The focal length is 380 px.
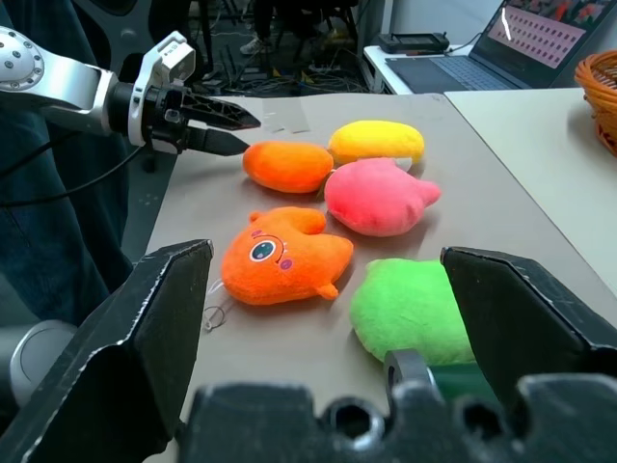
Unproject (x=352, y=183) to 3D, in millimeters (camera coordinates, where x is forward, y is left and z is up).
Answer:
(342, -43, 40)

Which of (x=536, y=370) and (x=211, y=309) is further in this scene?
(x=211, y=309)

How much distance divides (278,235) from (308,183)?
0.101 metres

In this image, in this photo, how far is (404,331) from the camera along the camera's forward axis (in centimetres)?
23.5

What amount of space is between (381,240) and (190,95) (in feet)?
0.758

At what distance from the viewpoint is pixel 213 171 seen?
1.451 ft

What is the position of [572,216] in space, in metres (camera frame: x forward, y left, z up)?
(0.392, -0.277, 0.012)

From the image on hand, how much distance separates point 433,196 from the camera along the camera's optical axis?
35.0cm

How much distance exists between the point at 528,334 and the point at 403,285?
0.624ft

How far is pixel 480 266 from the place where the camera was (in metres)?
0.084

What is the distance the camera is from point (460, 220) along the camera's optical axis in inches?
15.09

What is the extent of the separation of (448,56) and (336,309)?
106.2 cm

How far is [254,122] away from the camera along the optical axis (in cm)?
39.2

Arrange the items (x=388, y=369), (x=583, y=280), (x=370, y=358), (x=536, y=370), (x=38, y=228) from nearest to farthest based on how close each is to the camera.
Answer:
(x=536, y=370)
(x=388, y=369)
(x=370, y=358)
(x=583, y=280)
(x=38, y=228)

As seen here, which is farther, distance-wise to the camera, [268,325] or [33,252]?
[33,252]

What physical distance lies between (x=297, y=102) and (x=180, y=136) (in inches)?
9.18

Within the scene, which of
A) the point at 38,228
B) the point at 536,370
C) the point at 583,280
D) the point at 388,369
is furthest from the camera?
the point at 38,228

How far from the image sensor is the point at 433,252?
0.345m

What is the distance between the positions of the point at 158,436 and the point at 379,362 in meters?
0.217

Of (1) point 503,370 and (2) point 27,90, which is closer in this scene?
(1) point 503,370

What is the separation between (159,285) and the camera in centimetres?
6.8

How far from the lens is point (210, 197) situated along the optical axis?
0.406 metres

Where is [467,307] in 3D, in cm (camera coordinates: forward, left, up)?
(9.3, -4.0, -1.9)
